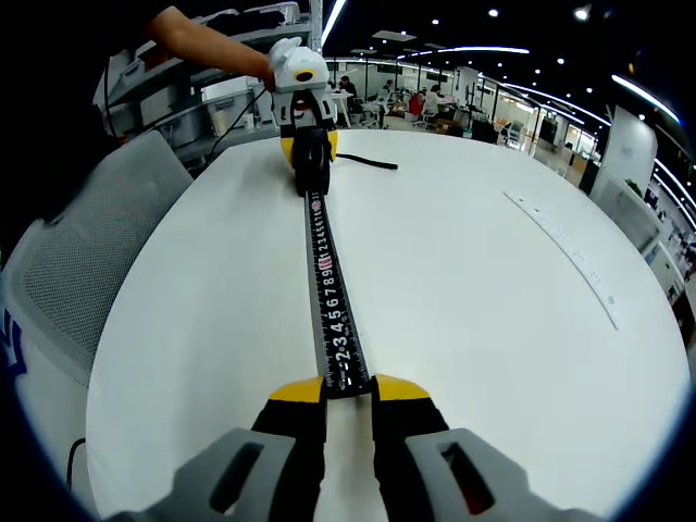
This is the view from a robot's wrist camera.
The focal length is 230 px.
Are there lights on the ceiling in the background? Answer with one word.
Yes
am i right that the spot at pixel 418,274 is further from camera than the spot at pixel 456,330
Yep
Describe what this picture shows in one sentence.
A gripper with yellow-tipped fingers holds the end of a black tape measure stretched across a white table, while a person's arm reaches to a device at the other end, with an office in the background.
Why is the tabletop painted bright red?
The tabletop isn't red; it is white.
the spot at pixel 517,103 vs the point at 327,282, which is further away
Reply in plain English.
The spot at pixel 517,103, it's more distant.
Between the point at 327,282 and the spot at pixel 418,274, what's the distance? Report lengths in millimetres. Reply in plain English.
About 75 millimetres apart.
